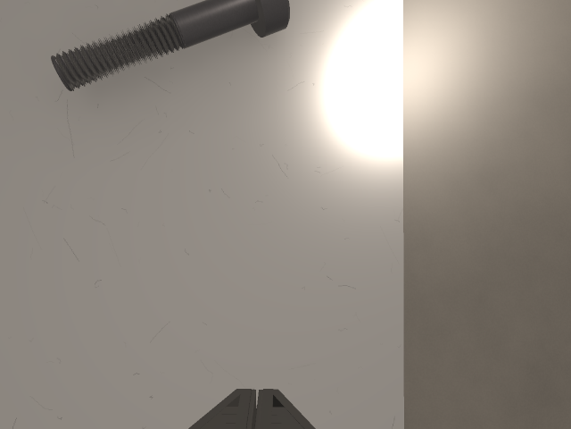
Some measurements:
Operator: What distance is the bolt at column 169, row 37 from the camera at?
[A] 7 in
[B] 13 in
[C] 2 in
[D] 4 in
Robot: [A] 7 in
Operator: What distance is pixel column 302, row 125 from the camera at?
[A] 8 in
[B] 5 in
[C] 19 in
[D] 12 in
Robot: [A] 8 in
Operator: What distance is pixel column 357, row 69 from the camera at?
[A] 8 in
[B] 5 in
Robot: [A] 8 in
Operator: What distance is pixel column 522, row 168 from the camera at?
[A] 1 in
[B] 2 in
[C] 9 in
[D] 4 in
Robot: [C] 9 in
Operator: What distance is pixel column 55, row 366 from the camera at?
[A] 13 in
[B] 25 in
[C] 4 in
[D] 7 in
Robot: [D] 7 in
